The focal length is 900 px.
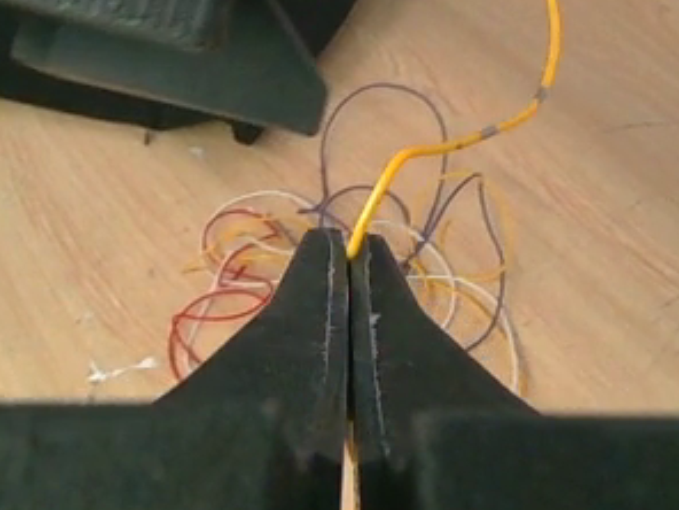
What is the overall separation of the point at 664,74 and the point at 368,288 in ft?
1.719

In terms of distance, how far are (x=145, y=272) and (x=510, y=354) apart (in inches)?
8.76

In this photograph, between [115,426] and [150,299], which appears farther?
[150,299]

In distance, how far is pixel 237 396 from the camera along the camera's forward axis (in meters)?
0.082

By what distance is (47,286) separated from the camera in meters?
0.551

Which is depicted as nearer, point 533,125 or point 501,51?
point 533,125

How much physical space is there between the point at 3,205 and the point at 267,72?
444 mm

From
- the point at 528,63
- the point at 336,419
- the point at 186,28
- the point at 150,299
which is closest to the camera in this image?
the point at 336,419

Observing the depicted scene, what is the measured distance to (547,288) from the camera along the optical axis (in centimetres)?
50.5

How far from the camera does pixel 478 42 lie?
2.021 feet

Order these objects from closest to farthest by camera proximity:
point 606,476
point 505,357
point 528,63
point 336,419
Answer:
point 606,476 → point 336,419 → point 505,357 → point 528,63

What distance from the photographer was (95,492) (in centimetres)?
3.2

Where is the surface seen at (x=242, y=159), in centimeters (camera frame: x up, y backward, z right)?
(6.4, -58.5, -6.9)

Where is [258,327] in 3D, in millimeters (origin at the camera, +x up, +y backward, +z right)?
(-8, -101, -10)

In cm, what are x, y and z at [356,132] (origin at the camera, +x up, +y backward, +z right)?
(8.3, -58.6, 0.7)

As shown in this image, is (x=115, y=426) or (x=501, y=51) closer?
(x=115, y=426)

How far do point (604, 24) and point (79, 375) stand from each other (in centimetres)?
41.5

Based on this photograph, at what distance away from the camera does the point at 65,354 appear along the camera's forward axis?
1.712 ft

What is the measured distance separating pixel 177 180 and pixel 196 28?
48.8cm

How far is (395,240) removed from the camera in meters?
0.536

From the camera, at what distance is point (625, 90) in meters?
0.575

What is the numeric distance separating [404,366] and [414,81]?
1.749 feet

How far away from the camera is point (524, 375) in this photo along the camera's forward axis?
479 mm
